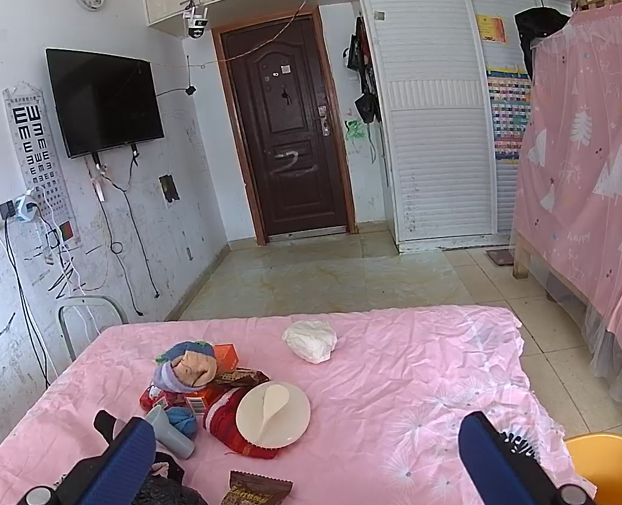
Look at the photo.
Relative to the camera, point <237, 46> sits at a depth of 2.71 m.
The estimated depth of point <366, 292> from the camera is 2.15 m.
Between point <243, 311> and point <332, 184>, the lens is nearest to point <243, 311>.
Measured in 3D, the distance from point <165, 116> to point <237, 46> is 0.96 m.
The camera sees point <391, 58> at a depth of 2.15 m.
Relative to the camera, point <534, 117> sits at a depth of 1.63 m.
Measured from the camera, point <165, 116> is 2.33 m away.
